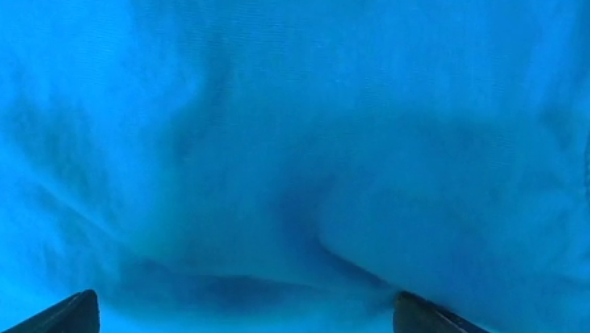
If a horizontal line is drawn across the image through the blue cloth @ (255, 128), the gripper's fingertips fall below it.
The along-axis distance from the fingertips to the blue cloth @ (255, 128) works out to 2.4cm.
